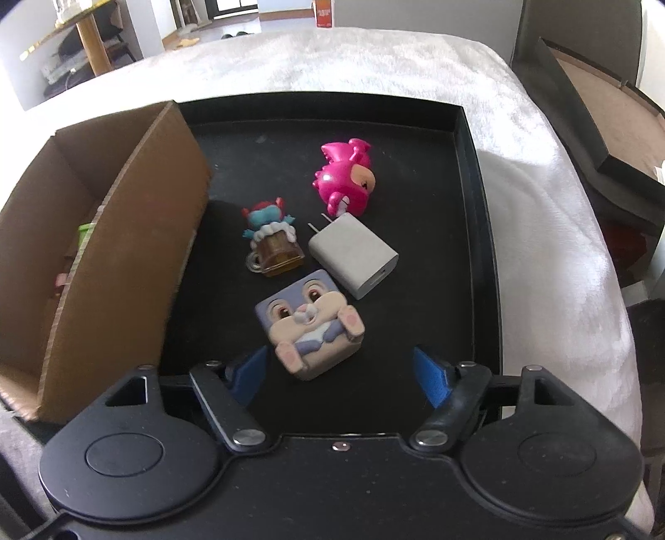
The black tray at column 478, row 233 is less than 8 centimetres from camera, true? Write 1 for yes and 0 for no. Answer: 0
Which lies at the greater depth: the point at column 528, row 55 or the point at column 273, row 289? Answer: the point at column 528, row 55
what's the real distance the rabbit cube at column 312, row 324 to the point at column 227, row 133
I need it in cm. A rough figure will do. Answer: 23 centimetres
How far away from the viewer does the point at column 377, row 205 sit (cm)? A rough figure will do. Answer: 22 centimetres
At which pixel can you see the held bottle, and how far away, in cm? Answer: not in frame
